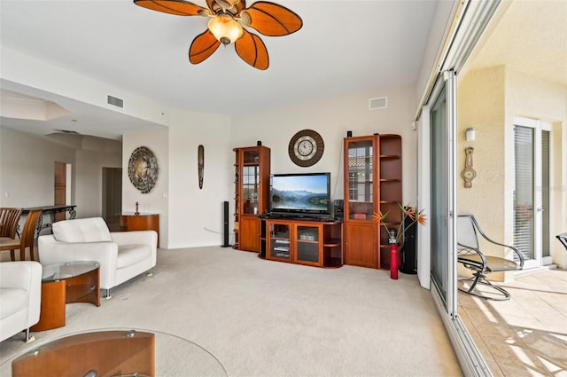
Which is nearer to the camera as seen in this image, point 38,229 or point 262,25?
point 262,25

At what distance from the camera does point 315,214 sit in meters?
4.19

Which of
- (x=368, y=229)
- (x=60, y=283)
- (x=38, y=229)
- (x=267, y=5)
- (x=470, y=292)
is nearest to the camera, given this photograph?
(x=267, y=5)

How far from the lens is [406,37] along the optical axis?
2.65m

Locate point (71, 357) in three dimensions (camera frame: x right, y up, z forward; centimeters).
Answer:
(-108, -86, 129)

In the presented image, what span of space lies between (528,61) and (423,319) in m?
2.78

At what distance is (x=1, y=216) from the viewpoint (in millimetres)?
3850

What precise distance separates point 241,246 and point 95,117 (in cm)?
344

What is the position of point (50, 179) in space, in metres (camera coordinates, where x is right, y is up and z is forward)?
(-5.90, 0.22, 6.39)

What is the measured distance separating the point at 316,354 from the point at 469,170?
290 cm

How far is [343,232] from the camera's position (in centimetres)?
399

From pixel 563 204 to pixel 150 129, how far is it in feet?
19.8

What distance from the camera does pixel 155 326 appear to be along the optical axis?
7.13ft

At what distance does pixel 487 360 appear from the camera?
170 cm

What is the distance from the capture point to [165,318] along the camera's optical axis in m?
2.30

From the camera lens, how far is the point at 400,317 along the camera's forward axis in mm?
2322

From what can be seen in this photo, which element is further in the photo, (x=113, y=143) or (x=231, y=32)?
(x=113, y=143)

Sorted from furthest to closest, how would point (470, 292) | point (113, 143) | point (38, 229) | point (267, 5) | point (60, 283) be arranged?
point (113, 143)
point (38, 229)
point (470, 292)
point (60, 283)
point (267, 5)

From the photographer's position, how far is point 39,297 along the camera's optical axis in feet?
6.69

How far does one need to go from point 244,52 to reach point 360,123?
2.45m

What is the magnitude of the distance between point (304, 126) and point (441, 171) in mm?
2633

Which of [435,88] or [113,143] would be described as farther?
[113,143]

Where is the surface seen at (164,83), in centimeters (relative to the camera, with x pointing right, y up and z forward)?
(-182, 159, 385)
